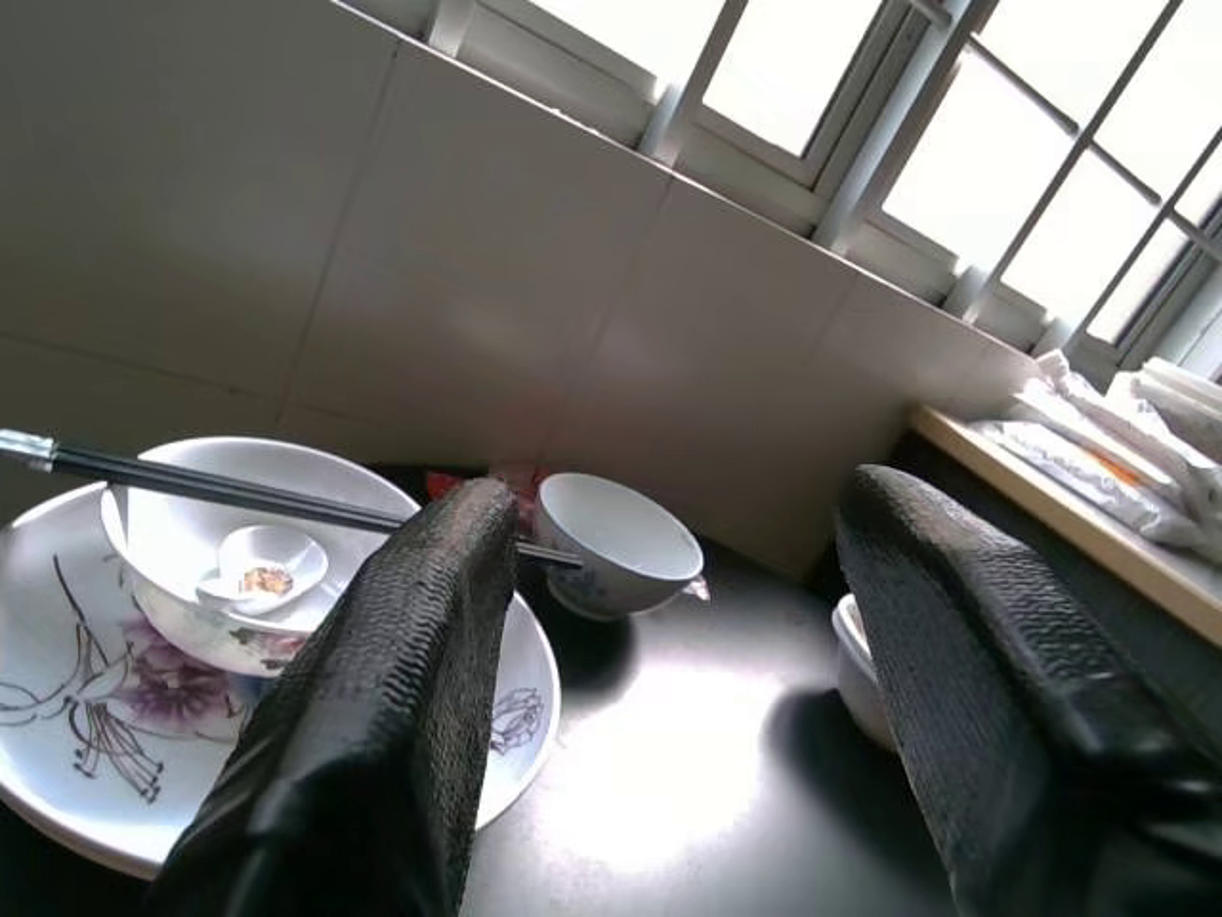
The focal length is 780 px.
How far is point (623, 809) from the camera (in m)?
0.344
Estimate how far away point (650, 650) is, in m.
0.466
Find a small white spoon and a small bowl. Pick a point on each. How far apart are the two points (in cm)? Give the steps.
Small white spoon: at (260, 558), depth ≈ 32.4 cm
Small bowl: at (167, 535), depth ≈ 30.2 cm
Offset across the image ≈ 2.9 cm
Depth offset = 32.4 - 30.2 = 2.2 cm
Straight-line distance = √(offset across the image² + depth offset²) = √(2.9² + 2.2²) = 3.6 cm
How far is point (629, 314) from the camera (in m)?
0.576
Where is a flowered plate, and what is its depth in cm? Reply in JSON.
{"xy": [121, 726], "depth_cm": 26.0}
